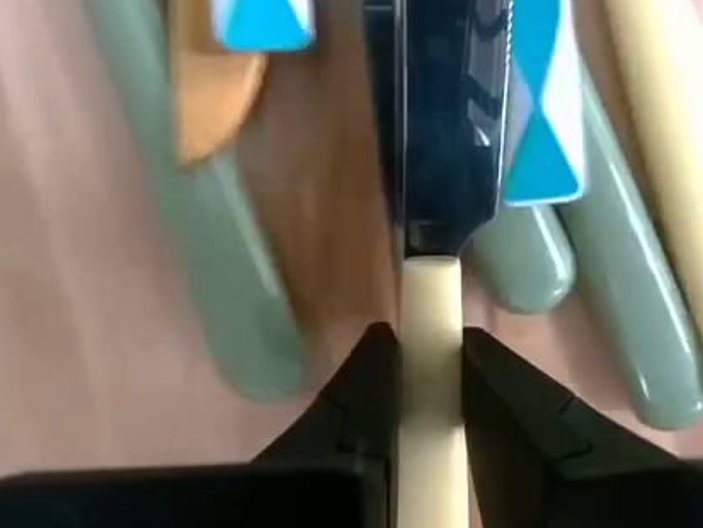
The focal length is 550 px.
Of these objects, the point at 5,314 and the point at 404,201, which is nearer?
the point at 404,201

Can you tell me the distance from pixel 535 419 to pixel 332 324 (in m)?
0.058

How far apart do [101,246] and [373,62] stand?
0.068 metres

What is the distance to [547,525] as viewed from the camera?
0.205 ft

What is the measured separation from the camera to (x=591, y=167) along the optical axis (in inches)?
4.14

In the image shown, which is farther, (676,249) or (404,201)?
(676,249)

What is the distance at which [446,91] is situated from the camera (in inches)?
3.17

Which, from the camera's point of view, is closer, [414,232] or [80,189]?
[414,232]

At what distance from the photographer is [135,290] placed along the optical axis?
0.116 meters

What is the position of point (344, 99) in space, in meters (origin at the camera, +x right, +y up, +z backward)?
(-0.001, 0.031, -0.103)

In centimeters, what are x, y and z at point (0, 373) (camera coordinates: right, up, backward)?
(-7.4, -2.3, -12.2)

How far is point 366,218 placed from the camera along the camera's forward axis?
4.33 inches

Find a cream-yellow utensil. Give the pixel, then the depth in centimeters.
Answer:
(429, 373), 9.3 centimeters

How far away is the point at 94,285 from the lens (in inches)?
4.55

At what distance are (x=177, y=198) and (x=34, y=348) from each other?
0.049 m

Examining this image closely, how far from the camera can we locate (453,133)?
0.083 m

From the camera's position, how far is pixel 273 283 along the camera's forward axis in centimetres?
11.2
